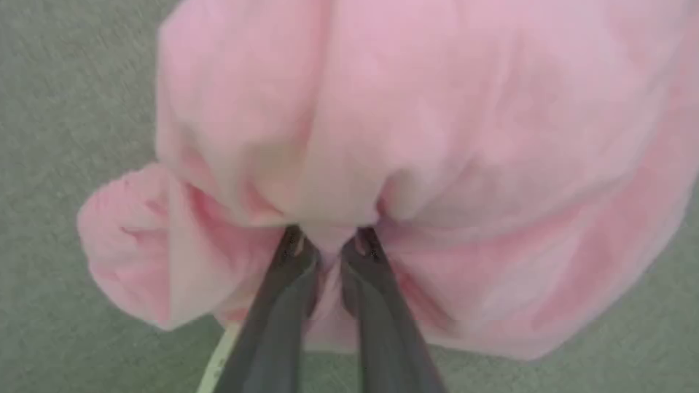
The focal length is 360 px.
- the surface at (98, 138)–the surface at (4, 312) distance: 6.9 centimeters
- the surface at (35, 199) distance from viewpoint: 11.6 centimeters
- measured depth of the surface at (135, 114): 12.5 centimeters
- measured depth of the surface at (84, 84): 12.4 centimeters
